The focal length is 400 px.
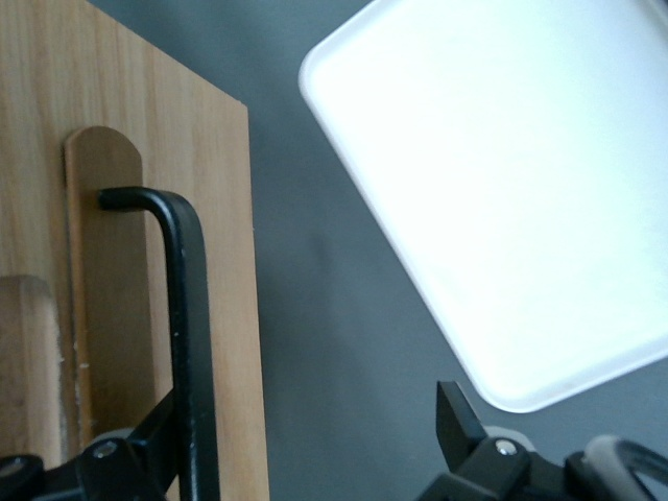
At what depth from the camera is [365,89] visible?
1.240ft

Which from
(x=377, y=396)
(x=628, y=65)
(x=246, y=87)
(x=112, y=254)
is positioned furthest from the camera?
(x=246, y=87)

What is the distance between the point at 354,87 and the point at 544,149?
17.9 cm

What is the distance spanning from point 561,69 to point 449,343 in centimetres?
25.2

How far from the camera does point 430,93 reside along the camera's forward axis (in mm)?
360

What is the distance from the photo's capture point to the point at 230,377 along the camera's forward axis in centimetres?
20.6

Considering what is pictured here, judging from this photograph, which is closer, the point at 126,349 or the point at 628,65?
the point at 126,349

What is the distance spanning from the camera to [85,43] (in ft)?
0.491

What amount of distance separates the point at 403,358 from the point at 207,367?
280 mm

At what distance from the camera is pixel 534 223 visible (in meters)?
0.339

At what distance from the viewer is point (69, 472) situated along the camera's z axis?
0.318ft

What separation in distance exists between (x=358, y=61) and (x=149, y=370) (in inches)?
13.02

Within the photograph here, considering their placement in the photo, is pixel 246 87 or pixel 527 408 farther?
pixel 246 87

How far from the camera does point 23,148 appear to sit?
0.125 meters

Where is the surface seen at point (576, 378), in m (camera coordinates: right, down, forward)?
(0.200, 0.107, 0.335)

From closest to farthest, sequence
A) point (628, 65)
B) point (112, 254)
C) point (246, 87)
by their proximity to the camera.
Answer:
point (112, 254) < point (628, 65) < point (246, 87)

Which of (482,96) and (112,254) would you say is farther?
(482,96)

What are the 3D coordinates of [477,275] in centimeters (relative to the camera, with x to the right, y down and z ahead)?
(12.3, 2.1, 35.5)

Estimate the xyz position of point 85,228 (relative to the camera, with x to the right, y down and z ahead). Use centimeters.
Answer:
(-8.6, -0.8, 13.6)

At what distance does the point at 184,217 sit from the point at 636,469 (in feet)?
0.457

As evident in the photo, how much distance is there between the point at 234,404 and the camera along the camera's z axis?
0.676 ft

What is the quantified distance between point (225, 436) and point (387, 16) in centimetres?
36.7

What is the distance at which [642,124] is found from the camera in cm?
31.3
